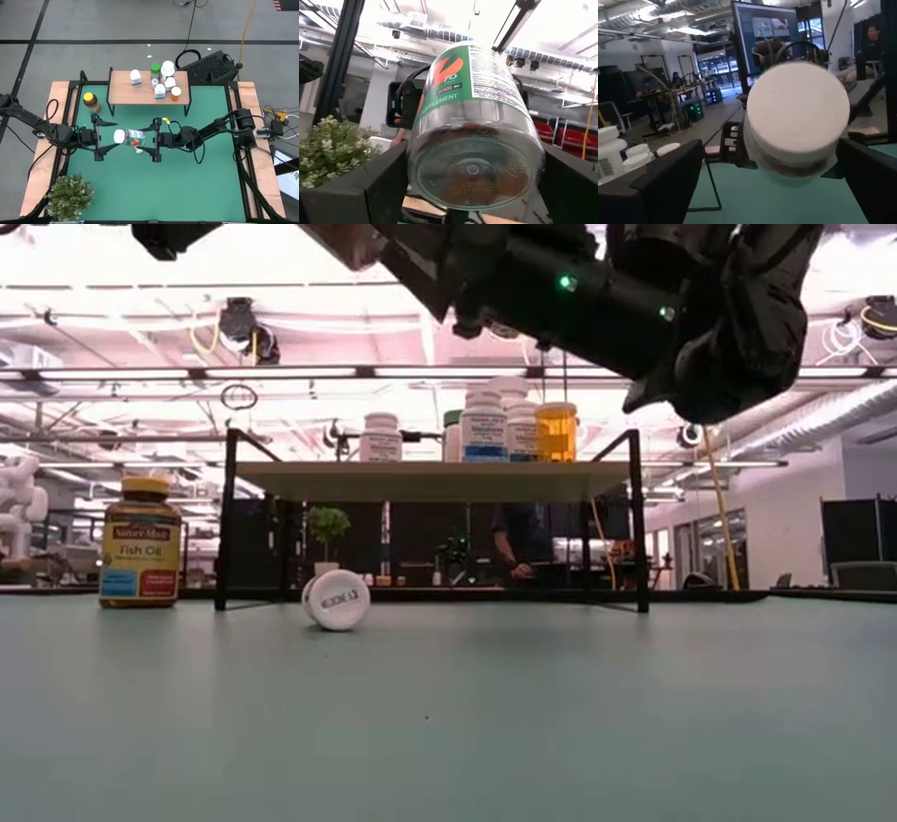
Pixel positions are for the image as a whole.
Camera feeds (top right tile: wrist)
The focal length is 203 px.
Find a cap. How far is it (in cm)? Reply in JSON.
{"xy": [797, 118], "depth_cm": 9.6}
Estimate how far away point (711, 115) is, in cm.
483.4
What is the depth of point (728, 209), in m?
0.504
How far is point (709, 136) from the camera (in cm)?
358.3
